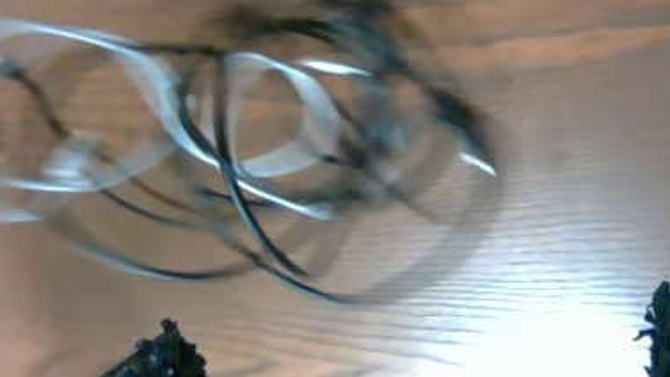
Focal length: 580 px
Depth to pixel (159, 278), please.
Its depth is about 496 millimeters.

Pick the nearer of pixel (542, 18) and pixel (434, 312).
The closer one is pixel (542, 18).

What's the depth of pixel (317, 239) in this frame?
About 407 millimeters from the camera.

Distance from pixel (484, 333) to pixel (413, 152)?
It comes to 120 millimeters.

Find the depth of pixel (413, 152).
I'd say 360 millimeters.

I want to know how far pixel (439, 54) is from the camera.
Pixel (439, 54) sits about 341 millimeters away.

